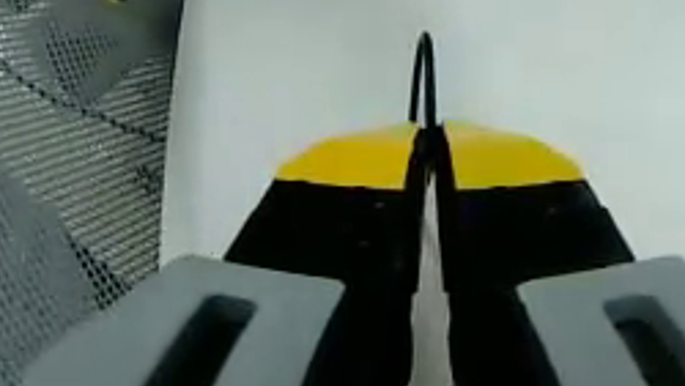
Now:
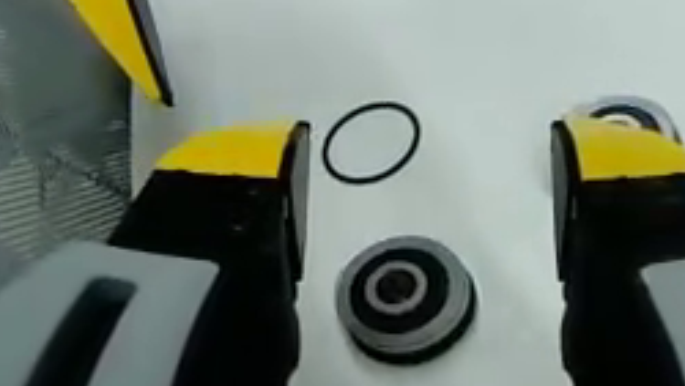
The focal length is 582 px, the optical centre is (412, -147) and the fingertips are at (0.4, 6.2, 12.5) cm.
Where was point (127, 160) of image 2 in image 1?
[164, 104]
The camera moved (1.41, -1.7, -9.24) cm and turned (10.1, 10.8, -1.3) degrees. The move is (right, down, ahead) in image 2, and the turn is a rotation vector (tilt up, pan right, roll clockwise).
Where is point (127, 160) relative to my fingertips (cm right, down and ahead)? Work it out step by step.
Match in image 1: (164, 104)
Lens distortion: too large to triangulate
Depth by eye ~ 26.1 cm
Right of the camera ~ -15.8 cm
Down from the camera ~ 17.0 cm
From the fingertips = (right, down, depth) - fingertips = (-15.8, 17.0, 26.1) - (0.4, 6.2, 12.5) = (-16.2, 10.8, 13.6) cm
If I closed now, would that point be between the fingertips? no
